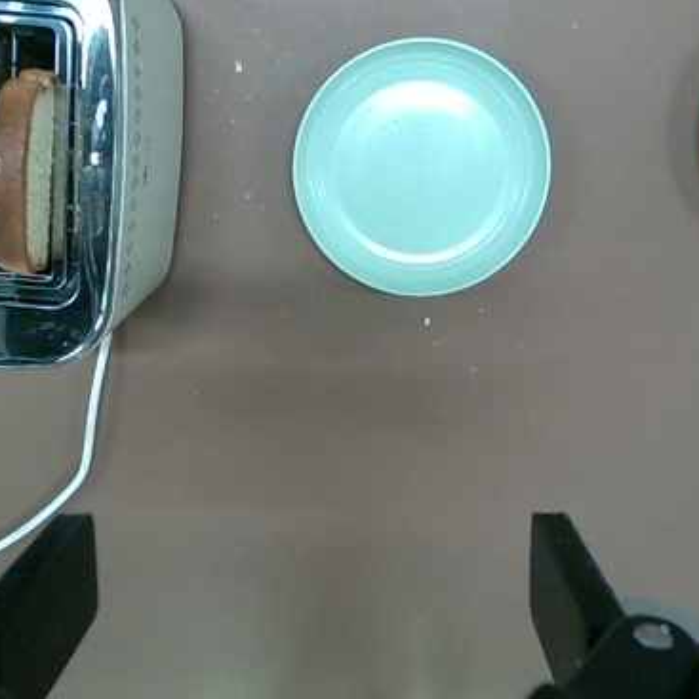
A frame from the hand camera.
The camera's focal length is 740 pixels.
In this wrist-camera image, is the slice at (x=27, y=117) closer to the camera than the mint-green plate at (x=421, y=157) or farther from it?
closer

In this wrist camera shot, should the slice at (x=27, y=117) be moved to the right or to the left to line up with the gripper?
right

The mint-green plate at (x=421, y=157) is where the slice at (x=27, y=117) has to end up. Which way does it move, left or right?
right

